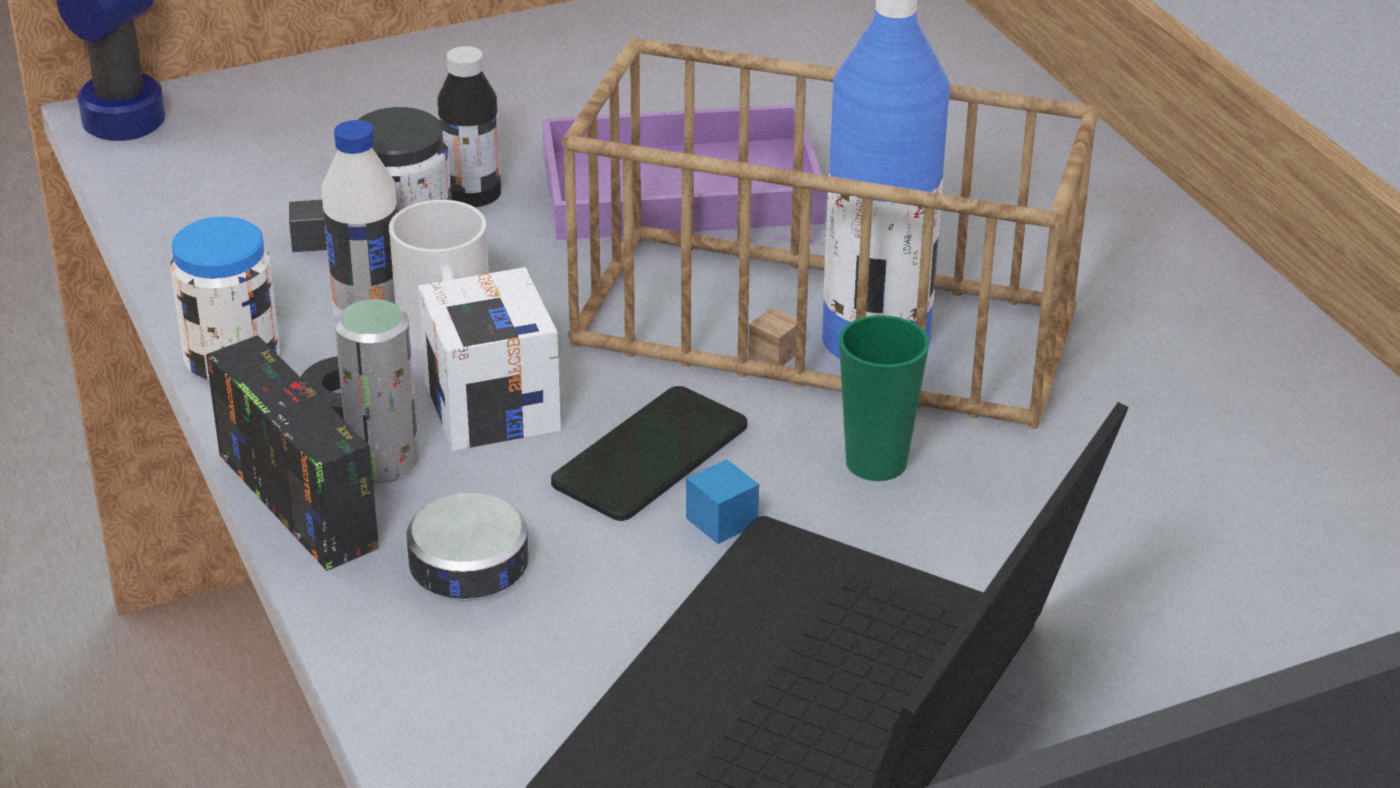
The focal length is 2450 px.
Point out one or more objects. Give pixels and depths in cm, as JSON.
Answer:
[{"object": "block", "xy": [307, 226], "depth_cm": 206.3}]

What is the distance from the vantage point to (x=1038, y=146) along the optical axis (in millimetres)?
2229

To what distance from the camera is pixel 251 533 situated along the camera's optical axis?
177.5 cm

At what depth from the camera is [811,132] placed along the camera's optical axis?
2.246 metres

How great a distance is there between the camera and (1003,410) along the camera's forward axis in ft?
6.174

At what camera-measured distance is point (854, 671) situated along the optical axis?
5.390ft

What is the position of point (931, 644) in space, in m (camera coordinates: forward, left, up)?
(1.665, -0.157, -0.170)

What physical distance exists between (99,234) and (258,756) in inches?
24.66

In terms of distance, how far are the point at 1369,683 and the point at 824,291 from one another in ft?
2.879

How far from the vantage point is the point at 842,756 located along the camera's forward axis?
5.181 feet

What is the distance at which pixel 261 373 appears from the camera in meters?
1.773

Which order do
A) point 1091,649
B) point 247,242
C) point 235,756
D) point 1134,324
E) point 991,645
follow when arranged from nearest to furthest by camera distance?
point 991,645 → point 1091,649 → point 247,242 → point 1134,324 → point 235,756

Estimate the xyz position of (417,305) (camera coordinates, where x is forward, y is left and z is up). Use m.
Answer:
(1.938, 0.223, 0.070)

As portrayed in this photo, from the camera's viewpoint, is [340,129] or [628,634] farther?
[340,129]

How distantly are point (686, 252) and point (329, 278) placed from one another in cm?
34.1

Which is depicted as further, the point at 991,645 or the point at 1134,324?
the point at 1134,324

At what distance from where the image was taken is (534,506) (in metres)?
1.803

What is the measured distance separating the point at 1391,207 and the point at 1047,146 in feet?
1.325
